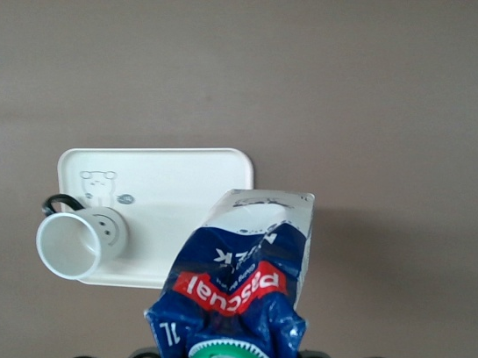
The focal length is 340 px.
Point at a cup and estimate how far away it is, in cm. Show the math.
Position in the image: (81, 240)
Endpoints: (68, 278), (89, 208)
Apparent size = √((89 - 68)² + (278 - 208)²) = 73 px
Actual size ≈ 10.4 cm
Distance = focal length × actual size / apparent size = 340 × 10.4 / 73 = 48.4 cm
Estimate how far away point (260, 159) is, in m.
0.499
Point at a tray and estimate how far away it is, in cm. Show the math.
Position in the image: (164, 190)
Endpoints: (155, 149), (155, 288)
Apparent size = 288 - 149 = 139 px
Actual size ≈ 22.3 cm
Distance = focal length × actual size / apparent size = 340 × 22.3 / 139 = 54.5 cm
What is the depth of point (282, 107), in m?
0.483
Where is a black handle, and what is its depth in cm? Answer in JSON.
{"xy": [60, 197], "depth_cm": 51.8}
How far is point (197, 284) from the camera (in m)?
0.134
